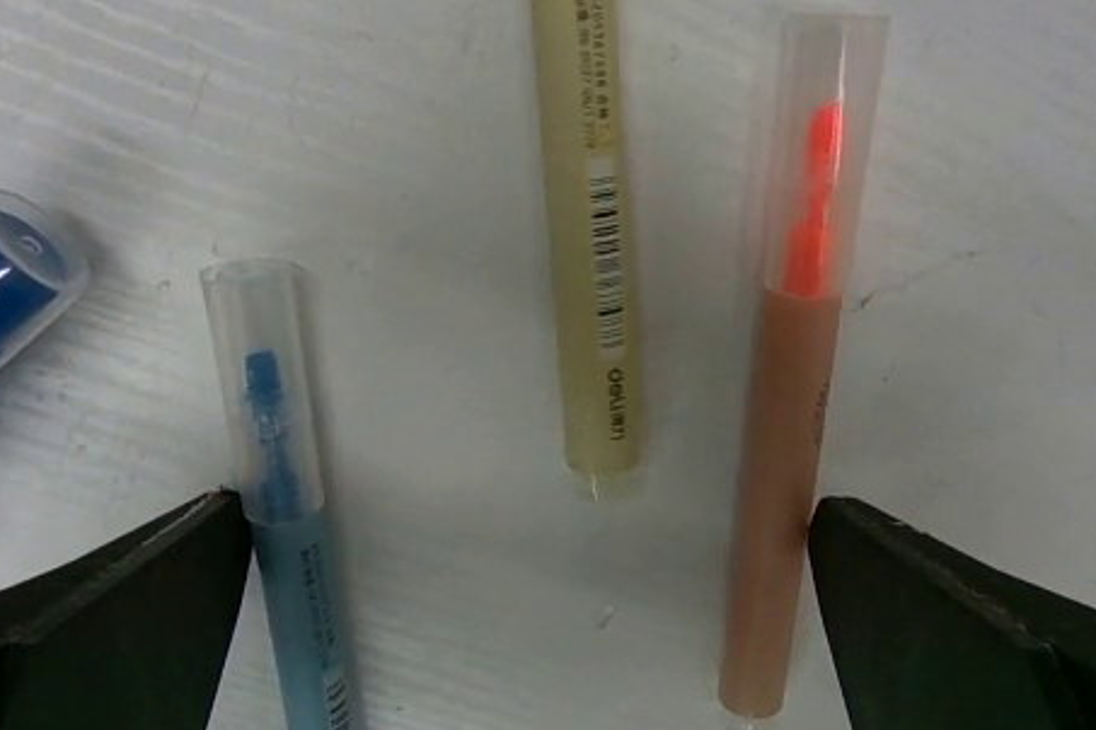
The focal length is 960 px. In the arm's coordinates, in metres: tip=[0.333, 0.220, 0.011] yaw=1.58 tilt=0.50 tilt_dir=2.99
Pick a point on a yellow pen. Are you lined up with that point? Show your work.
Yellow pen: at (577, 122)
Where the gripper would land: (521, 495)
Offset right in the picture ≈ 0.009 m
Offset up in the picture ≈ 0.059 m
Picture right, in the arm's axes = (cos(yaw), sin(yaw)) = (cos(1.58), sin(1.58)) = (-0.009, 1.000)
Picture up, in the arm's axes = (-sin(yaw), cos(yaw)) = (-1.000, -0.009)
Move = offset right * picture right + offset up * picture up = 0.009 * (-0.009, 1.000) + 0.059 * (-1.000, -0.009) = (-0.059, 0.008) m
Goal = tip + move = (0.333, 0.220) + (-0.059, 0.008) = (0.274, 0.228) m
Distance to move = sqrt((-0.059)^2 + 0.008^2) = 0.060 m
Lined up (within 0.02 m)? 0.060 >= 0.02, so no
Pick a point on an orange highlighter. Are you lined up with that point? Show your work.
Orange highlighter: at (831, 54)
Where the gripper would land: (521, 495)
Offset right in the picture ≈ 0.045 m
Offset up in the picture ≈ 0.068 m
Picture right, in the arm's axes = (cos(yaw), sin(yaw)) = (cos(1.58), sin(1.58)) = (-0.009, 1.000)
Picture up, in the arm's axes = (-sin(yaw), cos(yaw)) = (-1.000, -0.009)
Move = offset right * picture right + offset up * picture up = 0.045 * (-0.009, 1.000) + 0.068 * (-1.000, -0.009) = (-0.068, 0.044) m
Goal = tip + move = (0.333, 0.220) + (-0.068, 0.044) = (0.265, 0.264) m
Distance to move = sqrt((-0.068)^2 + 0.044^2) = 0.081 m
Lined up (within 0.02 m)? 0.081 >= 0.02, so no
